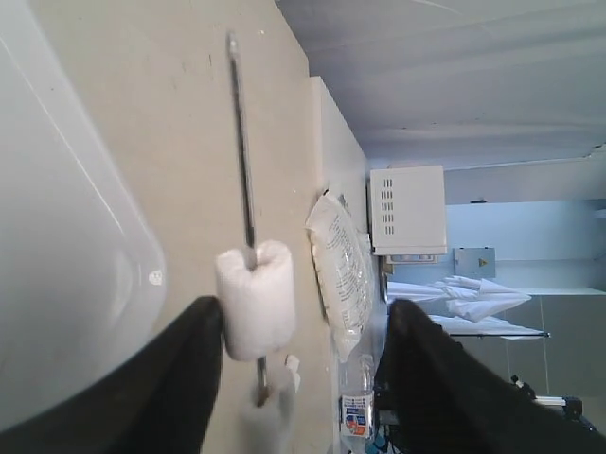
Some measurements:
Q: Please compute the straight-line distance between the surface at (580, 211) and the surface at (554, 32). [cm] Digits only.
A: 463.7
Q: Am I right that the surface at (295, 31) is closer to the camera than the surface at (164, 178), or not? True or false?
A: false
Q: Is the surface at (232, 395) less than 25 centimeters from the camera? True or false?
A: false
Q: Estimate the depth separation of the surface at (557, 353) relative to the surface at (368, 22). [cm] Digits only.
A: 362.1
Q: Find the real distance, not the image one, between the surface at (557, 353) and the surface at (232, 395). [cm] Digits only.
A: 504.7
Q: Give me the direct distance from the surface at (164, 178) to the surface at (368, 22). [cm] Digits only.
A: 76.5
